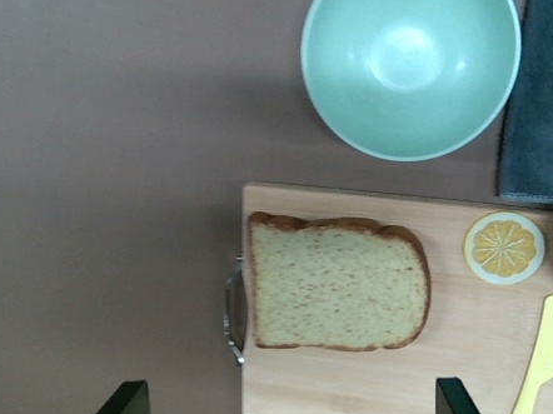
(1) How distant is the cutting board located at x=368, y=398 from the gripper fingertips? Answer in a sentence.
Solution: The separation between the fingertips and the cutting board located at x=368, y=398 measures 29.0cm.
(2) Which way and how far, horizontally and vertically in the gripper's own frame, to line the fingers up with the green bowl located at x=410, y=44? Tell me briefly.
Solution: Go 7.3cm right and 15.4cm up.
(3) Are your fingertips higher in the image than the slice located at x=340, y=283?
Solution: No.
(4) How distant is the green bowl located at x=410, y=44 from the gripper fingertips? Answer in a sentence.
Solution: The separation between the fingertips and the green bowl located at x=410, y=44 measures 25.8cm.
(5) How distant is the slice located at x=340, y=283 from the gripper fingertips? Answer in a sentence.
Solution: The separation between the fingertips and the slice located at x=340, y=283 measures 22.0cm.
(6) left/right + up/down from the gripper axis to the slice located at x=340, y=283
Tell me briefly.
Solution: Move 2.5cm right and 2.4cm down.
